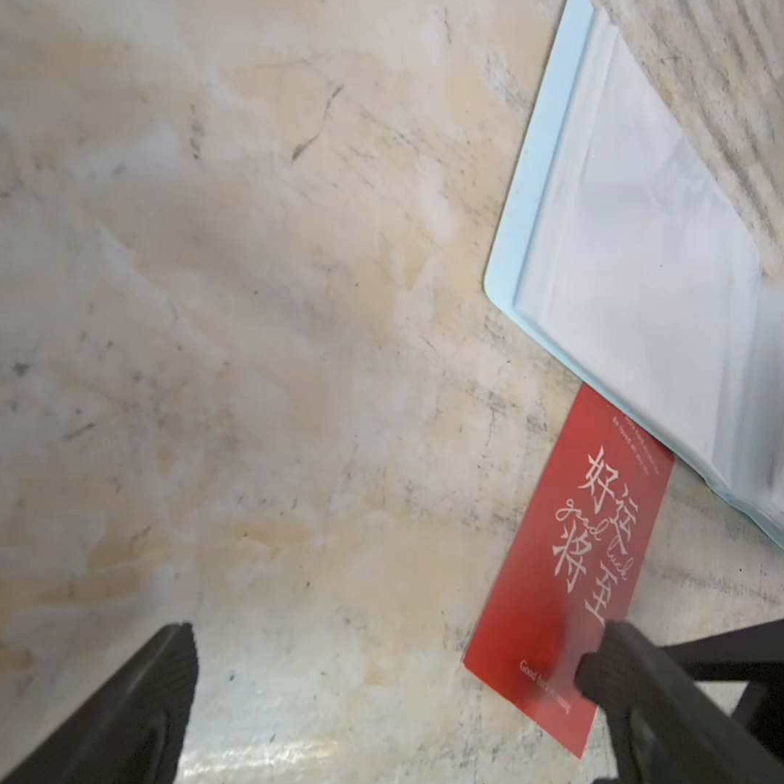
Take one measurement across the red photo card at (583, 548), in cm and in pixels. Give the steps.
Physical size ≈ 12.6 cm
Edge pixels: (521, 709), (632, 422)
Apparent size = sqrt((632 - 521)^2 + (709 - 422)^2) = 308 px
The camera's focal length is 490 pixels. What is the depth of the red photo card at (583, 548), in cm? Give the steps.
Depth = focal length * physical size / apparent size = 490 * 12.6 / 308 = 20.0 cm
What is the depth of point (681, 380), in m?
0.265
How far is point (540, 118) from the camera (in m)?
0.193
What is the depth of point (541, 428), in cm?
19.2
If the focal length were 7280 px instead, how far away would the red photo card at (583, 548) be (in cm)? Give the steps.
Depth = focal length * physical size / apparent size = 7280 * 12.6 / 308 = 297.8 cm
